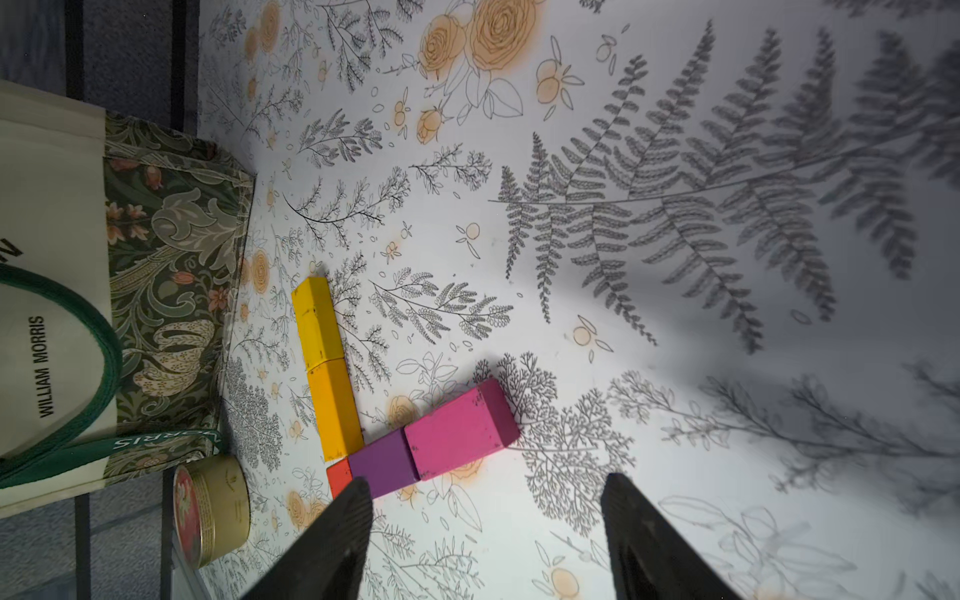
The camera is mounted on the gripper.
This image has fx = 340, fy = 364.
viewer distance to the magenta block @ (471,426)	16 centimeters.
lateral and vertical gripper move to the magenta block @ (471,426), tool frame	1 centimeter to the left / 3 centimeters down.
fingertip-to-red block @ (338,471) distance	17 centimeters.
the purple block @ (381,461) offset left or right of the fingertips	6 centimeters to the left.
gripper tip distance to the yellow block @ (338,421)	16 centimeters.
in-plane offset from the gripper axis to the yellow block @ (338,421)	It's 10 centimeters to the left and 8 centimeters down in the gripper's frame.
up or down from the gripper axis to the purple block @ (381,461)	To aim directly at the purple block @ (381,461), the end effector must shift, in its own frame, down.
